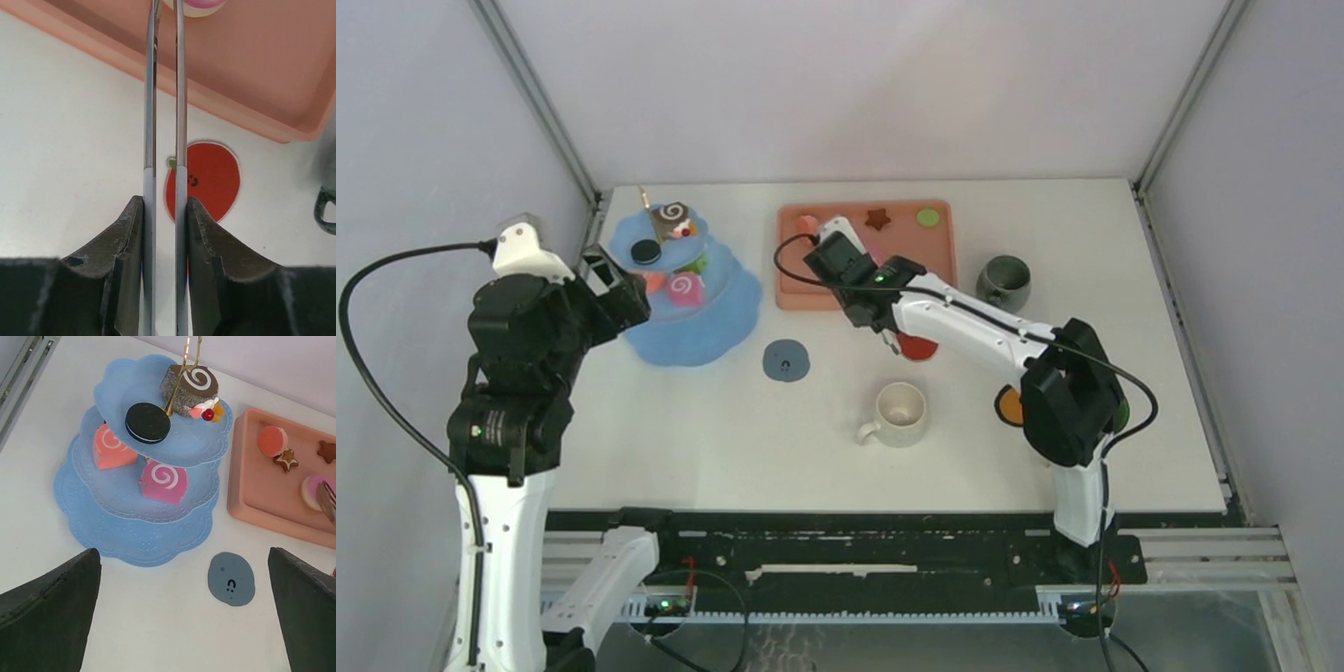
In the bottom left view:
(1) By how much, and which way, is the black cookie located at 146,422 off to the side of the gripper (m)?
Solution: left by 0.040 meters
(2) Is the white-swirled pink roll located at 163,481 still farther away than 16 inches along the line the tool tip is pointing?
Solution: no
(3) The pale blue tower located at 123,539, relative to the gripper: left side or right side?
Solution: left
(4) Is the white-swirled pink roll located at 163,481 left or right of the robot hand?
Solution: left
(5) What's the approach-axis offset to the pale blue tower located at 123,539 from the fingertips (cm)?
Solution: approx. 20.7 centimeters
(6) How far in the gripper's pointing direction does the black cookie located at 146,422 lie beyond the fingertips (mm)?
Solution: approx. 201 millimeters
